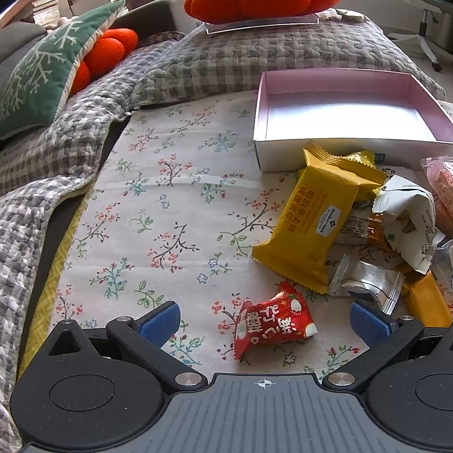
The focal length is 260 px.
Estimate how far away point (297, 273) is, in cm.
21.5
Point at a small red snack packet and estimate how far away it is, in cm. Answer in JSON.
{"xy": [274, 325], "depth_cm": 17.5}
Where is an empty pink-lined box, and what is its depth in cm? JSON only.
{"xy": [352, 114], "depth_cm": 33.6}
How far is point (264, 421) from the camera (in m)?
0.047
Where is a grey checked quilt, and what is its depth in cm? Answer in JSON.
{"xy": [202, 64], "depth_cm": 37.6}
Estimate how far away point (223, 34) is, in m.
0.435
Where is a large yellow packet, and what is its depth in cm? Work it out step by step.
Location: (307, 225)
Edges: (286, 277), (339, 168)
Size in the image = sqrt((339 - 286)**2 + (277 - 168)**2) = 121 px
Physical size ~ 10.0 cm
Depth = focal length * physical size / size in the image = 260 * 10.0 / 121 = 21.5 cm
